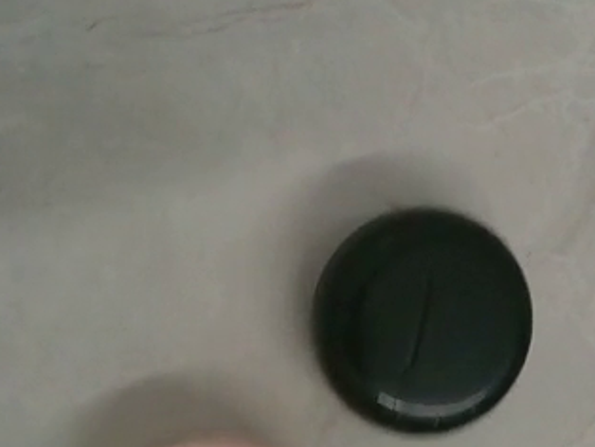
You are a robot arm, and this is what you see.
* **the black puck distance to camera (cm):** 15.4
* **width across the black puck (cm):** 4.8
